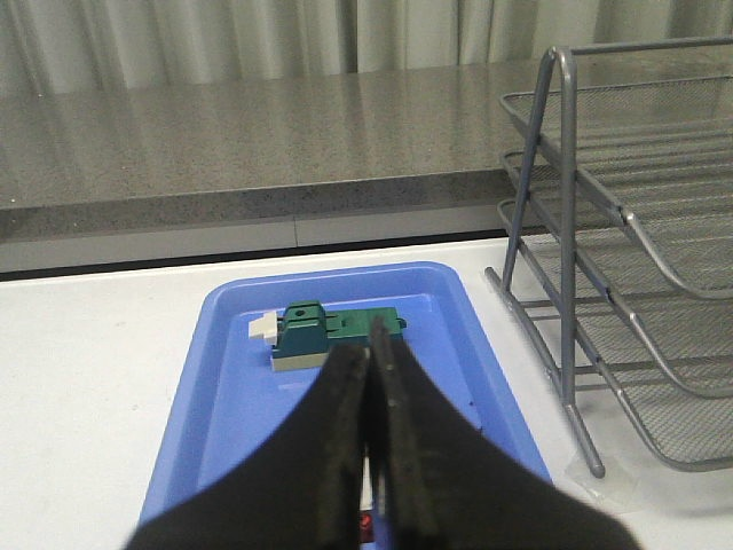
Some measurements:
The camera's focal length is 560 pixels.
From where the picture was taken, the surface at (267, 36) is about 114.4 cm away.
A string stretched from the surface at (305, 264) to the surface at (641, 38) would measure 104.0 cm.
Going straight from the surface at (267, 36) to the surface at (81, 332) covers 76.7 cm.
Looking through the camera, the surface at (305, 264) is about 68.4 cm away.
